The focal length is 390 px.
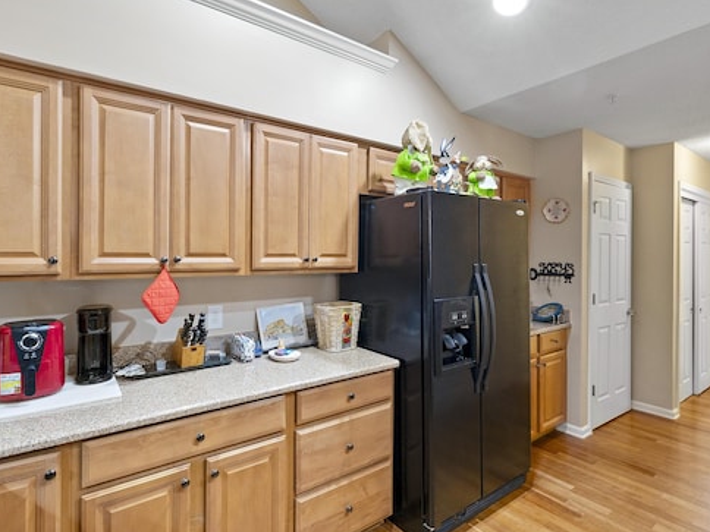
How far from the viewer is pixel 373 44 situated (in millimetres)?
2602

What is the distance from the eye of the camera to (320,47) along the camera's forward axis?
2132mm

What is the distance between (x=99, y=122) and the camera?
150 cm

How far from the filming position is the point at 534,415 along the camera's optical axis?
9.81 feet

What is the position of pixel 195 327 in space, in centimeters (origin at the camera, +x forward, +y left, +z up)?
(189, 78, -30)

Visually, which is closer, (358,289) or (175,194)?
(175,194)

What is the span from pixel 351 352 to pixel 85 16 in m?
1.92

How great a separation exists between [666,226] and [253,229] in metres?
3.72

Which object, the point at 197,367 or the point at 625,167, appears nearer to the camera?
the point at 197,367

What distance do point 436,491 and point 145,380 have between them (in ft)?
4.87

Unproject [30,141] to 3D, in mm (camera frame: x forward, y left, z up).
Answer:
(1373, 1183, 453)

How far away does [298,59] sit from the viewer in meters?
2.05

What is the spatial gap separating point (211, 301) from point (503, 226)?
1703mm

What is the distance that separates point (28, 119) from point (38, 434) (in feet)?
3.57

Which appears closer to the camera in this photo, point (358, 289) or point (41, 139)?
point (41, 139)

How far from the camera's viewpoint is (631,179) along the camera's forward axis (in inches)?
153

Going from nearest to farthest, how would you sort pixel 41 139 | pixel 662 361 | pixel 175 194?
pixel 41 139, pixel 175 194, pixel 662 361

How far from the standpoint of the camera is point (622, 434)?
3.33 meters

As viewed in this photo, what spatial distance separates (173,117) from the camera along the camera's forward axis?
168 centimetres

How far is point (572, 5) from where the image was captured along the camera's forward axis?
2.02m

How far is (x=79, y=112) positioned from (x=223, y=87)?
602 millimetres

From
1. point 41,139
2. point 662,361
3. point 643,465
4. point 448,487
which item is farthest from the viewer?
point 662,361

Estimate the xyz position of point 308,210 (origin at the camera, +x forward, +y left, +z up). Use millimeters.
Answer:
(2097, 254, 299)
